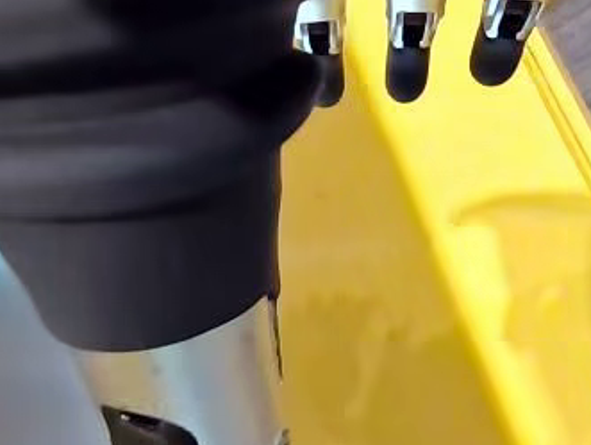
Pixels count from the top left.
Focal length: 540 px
range to point [222, 33] ... 0.05 metres
depth at point [395, 40] ... 0.18 metres
point [484, 43] depth ... 0.16 metres
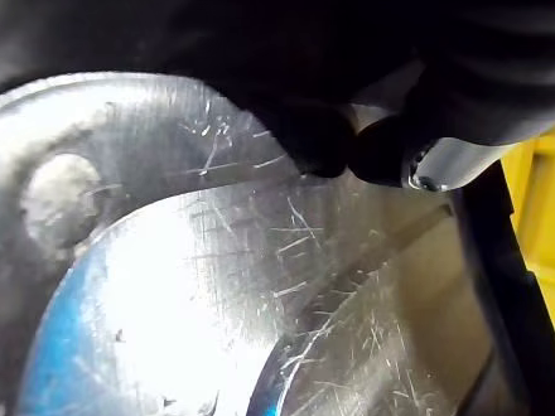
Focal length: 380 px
range to point [413, 328] ... 0.13 metres
depth at point [461, 353] ... 0.14 metres
point [331, 378] depth ... 0.10 metres
